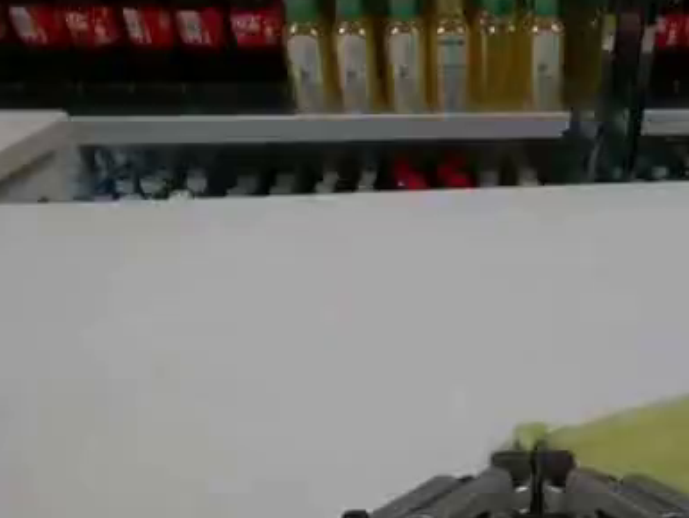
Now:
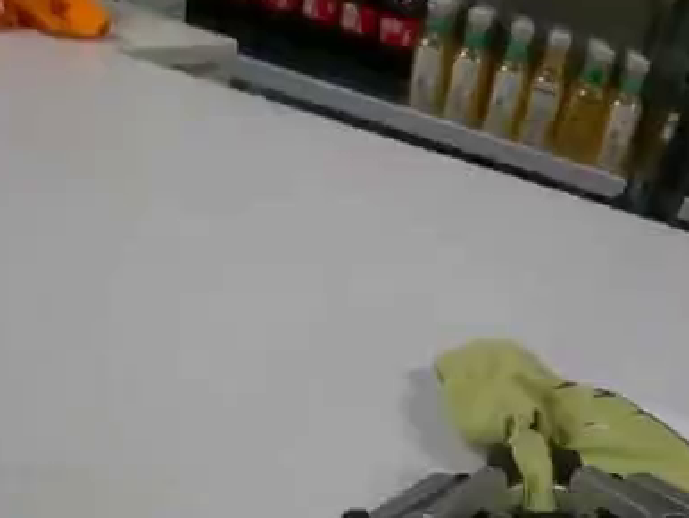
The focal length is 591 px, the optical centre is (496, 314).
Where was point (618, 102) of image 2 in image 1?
[536, 28]
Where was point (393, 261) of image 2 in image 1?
[458, 443]
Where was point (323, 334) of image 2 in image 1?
out of view
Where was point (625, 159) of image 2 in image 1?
[562, 91]
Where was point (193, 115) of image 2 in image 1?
[57, 278]
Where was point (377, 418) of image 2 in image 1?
out of view
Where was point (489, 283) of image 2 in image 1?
[594, 410]
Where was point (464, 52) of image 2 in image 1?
[343, 27]
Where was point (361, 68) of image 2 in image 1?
[228, 85]
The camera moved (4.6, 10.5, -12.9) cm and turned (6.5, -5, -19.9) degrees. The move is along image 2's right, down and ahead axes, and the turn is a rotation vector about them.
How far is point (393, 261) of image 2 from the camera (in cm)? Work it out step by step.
Match in image 1: (458, 443)
Lens distortion: small
Corrected for the turn = (458, 443) rotated by (-6.5, 5, 19.9) degrees = (454, 501)
Disparity in y = 501 - 261 = 240 px
Pixels from centre = 501 - 314 = 187 px
Depth = (focal length * move down - pixels from centre * move ahead) / disparity = (591 * 10.5 - 187 * (-12.9)) / 240 = (6205.5 - (-2412.3)) / 240 = 8617.8 / 240 = 35.9 cm
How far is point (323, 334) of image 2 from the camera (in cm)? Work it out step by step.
Match in image 1: out of view, so can't triangulate
Estimated depth: about 27.2 cm
